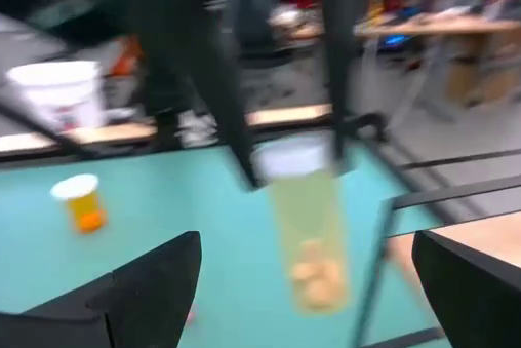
Input: For the next grasp on the white cap near [78, 186], shift left or shift right? Tell me briefly.
Output: Going by the photo, left.
Input: How far does the hand need to go straight ahead to be even with the white cap near [78, 186]? Round it. Tell me briefly.
Output: Roughly 0.31 meters ahead of the tips.
